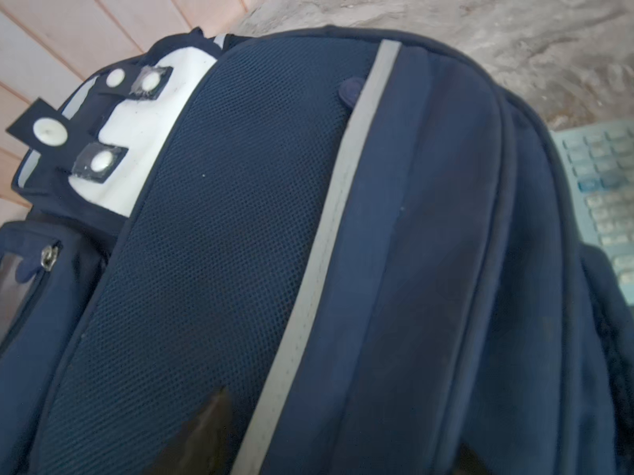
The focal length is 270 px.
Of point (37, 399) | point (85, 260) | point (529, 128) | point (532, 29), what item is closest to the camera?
point (529, 128)

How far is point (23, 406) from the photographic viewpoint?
0.13 meters

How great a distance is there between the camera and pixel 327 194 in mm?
102

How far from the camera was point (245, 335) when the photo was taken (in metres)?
0.09

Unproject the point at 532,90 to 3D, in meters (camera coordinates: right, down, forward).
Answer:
(0.185, -0.118, 0.233)

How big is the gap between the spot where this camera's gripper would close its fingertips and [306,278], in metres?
0.04

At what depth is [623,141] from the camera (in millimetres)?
205

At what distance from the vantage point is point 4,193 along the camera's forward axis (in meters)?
0.36

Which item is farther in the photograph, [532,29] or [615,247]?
[532,29]

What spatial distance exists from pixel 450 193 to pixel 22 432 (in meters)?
0.22

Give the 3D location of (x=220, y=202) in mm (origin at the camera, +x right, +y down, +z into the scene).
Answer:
(-45, -15, 124)

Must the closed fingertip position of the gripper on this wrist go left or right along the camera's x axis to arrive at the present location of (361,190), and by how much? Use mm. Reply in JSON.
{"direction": "right", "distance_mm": 18}

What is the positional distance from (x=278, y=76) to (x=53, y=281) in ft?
0.57

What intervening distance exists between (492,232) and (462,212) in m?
0.01

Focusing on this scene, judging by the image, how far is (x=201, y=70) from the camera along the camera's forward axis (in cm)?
17.4

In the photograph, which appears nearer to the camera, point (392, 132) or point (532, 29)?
point (392, 132)

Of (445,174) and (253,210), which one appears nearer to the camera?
(445,174)

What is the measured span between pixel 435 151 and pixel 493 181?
0.03 meters

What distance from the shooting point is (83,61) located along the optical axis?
0.32m

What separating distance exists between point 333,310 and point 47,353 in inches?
6.74

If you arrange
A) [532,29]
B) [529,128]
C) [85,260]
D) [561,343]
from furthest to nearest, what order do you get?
1. [532,29]
2. [85,260]
3. [529,128]
4. [561,343]

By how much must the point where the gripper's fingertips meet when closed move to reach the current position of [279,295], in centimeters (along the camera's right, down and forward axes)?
(-1.2, -3.3, 0.3)

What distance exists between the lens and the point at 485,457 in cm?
7.6

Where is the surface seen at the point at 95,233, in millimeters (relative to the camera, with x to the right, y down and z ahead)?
(-146, -2, 173)

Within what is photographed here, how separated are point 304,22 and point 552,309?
0.37 m

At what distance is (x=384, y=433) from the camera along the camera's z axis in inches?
2.80

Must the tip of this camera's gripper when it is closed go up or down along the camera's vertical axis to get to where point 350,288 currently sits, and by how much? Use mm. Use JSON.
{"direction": "up", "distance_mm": 37}
